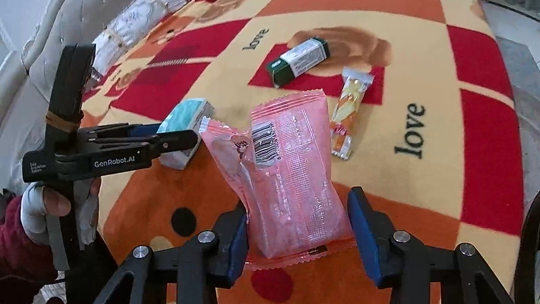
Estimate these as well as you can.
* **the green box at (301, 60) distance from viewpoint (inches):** 9.8
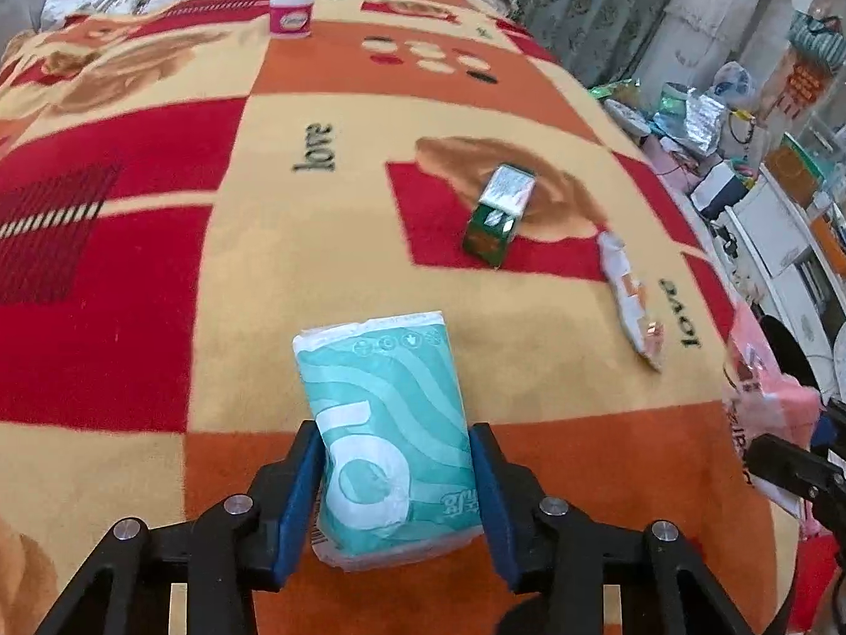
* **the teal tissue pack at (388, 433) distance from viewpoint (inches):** 4.3
